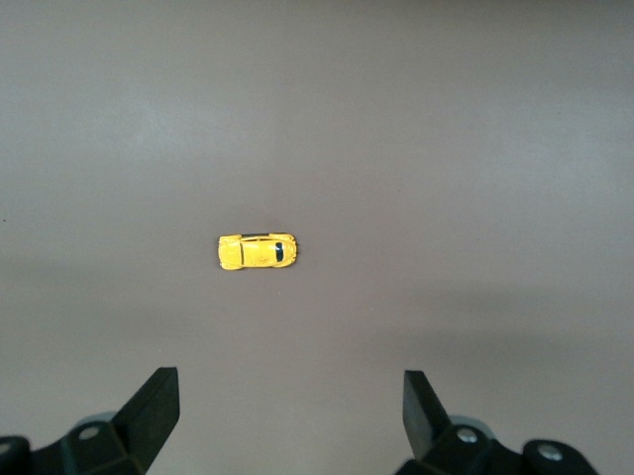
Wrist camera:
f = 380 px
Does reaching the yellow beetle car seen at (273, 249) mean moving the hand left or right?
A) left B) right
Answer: A
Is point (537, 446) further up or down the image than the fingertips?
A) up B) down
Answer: B
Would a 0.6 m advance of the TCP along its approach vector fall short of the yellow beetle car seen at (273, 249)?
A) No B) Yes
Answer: A
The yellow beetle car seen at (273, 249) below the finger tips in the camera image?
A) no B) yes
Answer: A
